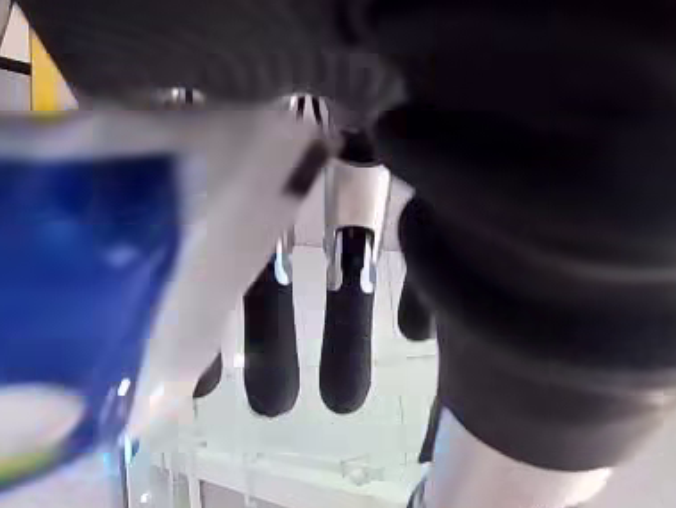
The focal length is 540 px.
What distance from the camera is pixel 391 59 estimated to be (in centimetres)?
10.6

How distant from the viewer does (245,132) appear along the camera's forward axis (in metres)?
0.141

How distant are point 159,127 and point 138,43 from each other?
1.9 centimetres

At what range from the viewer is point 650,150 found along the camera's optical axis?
0.338 feet

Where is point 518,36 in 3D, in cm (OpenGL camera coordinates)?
(3.1, 3.7, -10.0)

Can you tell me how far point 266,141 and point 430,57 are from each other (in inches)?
2.51

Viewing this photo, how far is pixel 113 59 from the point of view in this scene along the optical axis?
0.123 m

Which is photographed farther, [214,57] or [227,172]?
[227,172]

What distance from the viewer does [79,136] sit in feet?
0.417

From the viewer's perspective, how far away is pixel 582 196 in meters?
0.106

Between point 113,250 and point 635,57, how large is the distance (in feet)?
0.358

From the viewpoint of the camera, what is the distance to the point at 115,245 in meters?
0.124

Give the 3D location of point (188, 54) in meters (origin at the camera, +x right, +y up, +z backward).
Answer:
(-0.031, 0.040, -0.118)

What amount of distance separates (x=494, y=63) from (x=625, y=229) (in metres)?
0.040

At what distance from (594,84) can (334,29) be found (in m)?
0.047

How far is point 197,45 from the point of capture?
11.5 cm

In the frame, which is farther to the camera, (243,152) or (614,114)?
(243,152)

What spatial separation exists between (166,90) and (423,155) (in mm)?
62

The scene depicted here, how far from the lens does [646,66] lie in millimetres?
96

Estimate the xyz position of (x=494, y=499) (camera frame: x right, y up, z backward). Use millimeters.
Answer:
(56, -88, -183)
